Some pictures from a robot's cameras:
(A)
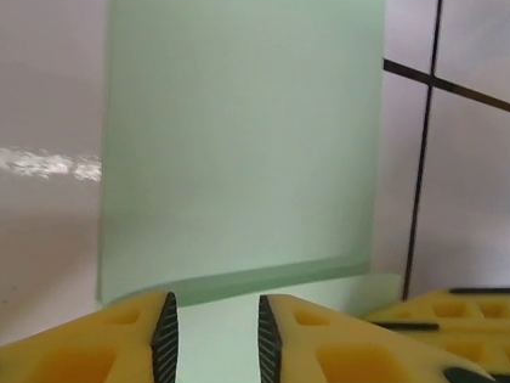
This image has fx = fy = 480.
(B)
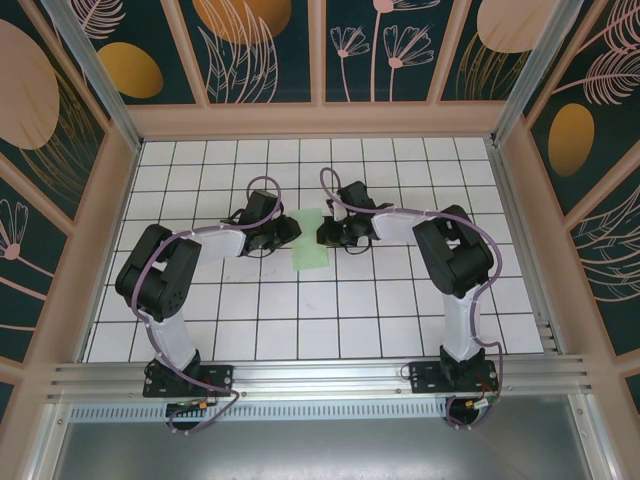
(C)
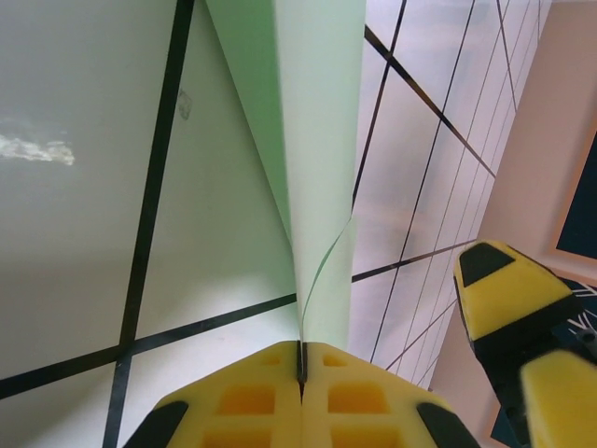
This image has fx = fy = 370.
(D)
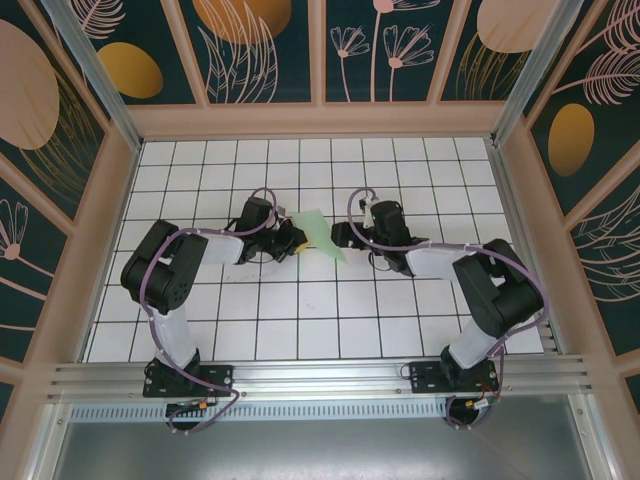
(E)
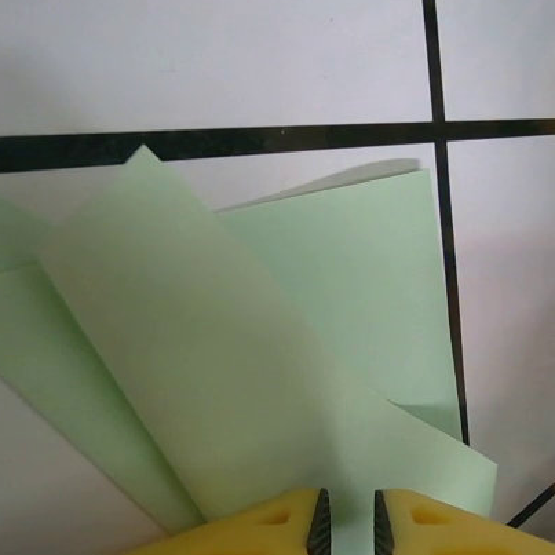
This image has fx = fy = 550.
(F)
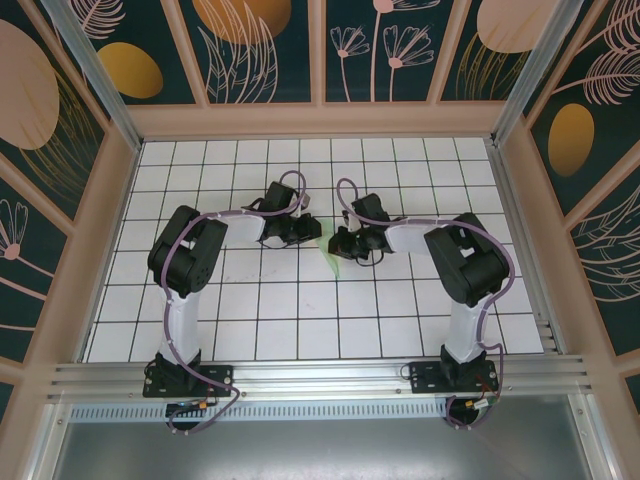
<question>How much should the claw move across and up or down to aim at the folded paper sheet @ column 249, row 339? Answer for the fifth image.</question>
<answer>Left by 1.6 centimetres, then up by 3.2 centimetres</answer>
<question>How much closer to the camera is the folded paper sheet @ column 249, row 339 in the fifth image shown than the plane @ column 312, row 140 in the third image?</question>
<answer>3.7 centimetres</answer>
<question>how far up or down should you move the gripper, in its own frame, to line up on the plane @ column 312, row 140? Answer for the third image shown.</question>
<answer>Up by 4.4 centimetres</answer>
